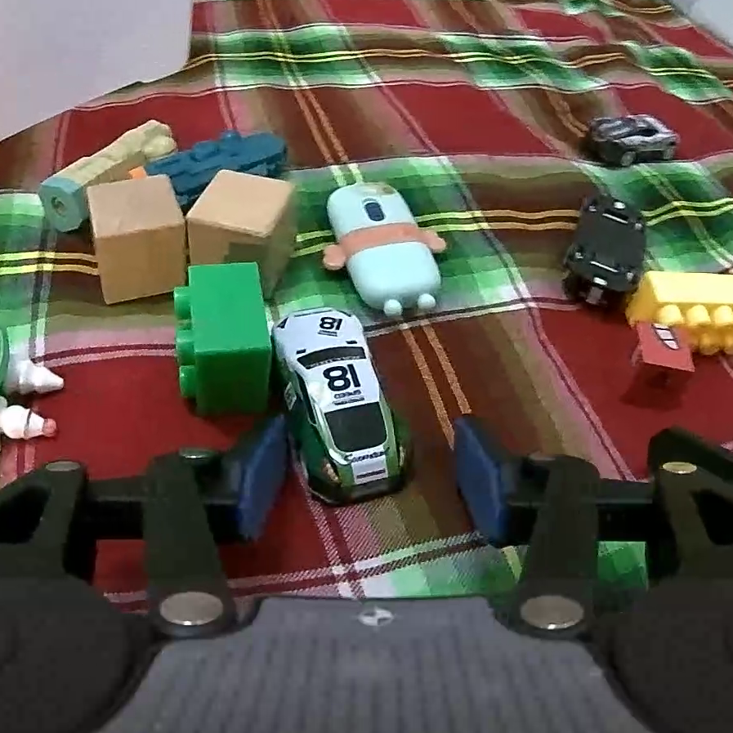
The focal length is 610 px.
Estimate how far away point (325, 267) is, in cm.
21.3
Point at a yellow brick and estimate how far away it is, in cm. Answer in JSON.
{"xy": [717, 309], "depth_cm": 19.9}
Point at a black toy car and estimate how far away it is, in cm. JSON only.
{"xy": [604, 257], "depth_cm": 22.1}
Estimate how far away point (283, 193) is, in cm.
19.9
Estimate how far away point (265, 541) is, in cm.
13.8
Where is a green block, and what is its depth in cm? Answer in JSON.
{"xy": [222, 335], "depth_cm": 14.9}
